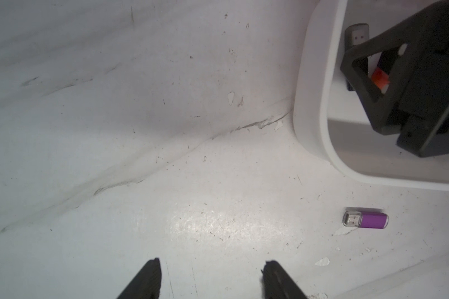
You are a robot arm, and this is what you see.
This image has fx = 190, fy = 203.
In this image, the small purple flash drive at (365,220) sits on the gripper's right.
Only counting the approach direction, the small purple flash drive at (365,220) is forward of the fingertip plane by 0.10 metres.
